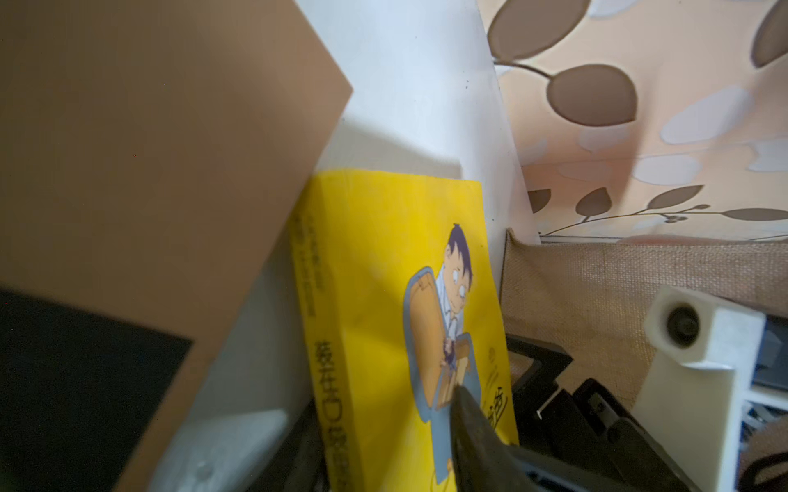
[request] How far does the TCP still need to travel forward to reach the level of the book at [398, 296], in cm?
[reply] 1.3 cm
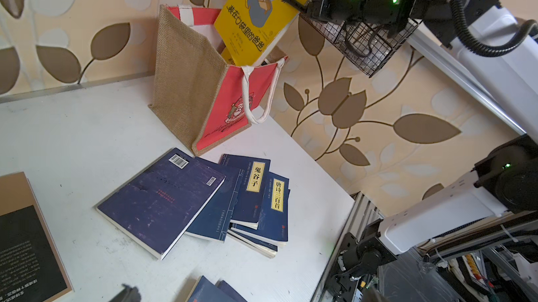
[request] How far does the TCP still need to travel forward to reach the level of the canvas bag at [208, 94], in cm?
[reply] 42.5 cm
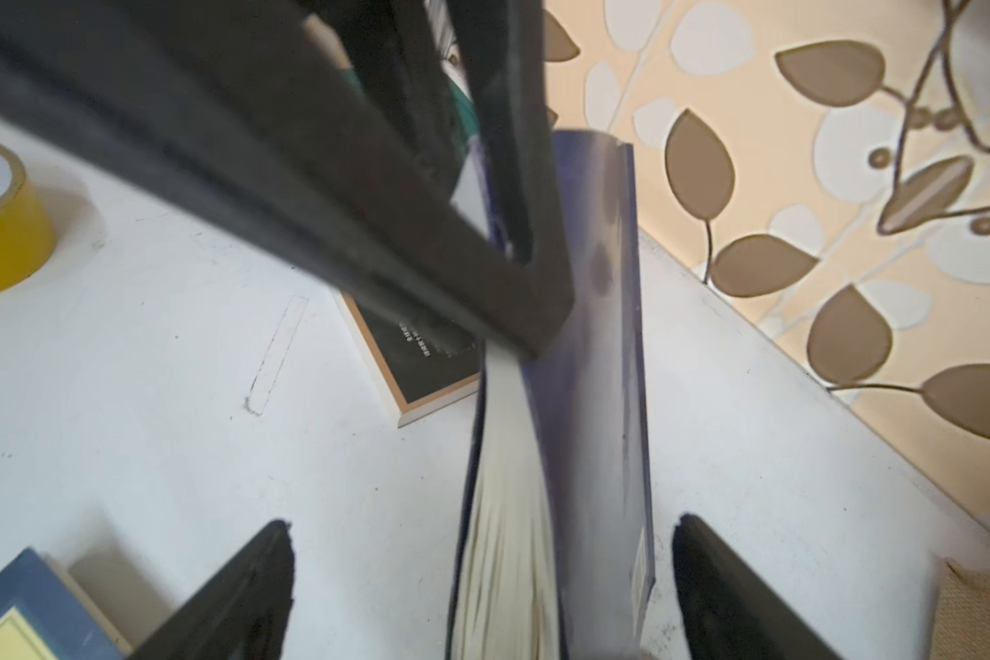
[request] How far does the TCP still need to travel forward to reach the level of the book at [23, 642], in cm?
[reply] 3.3 cm
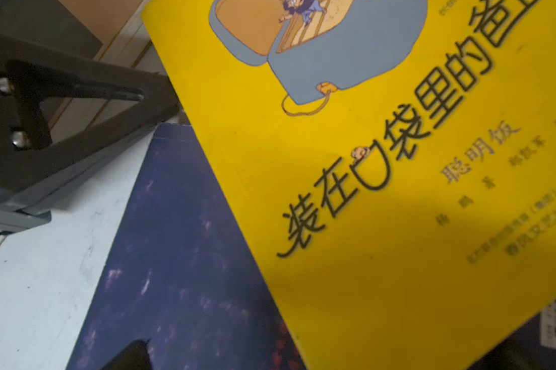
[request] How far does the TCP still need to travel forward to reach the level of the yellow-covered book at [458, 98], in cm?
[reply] 4.8 cm
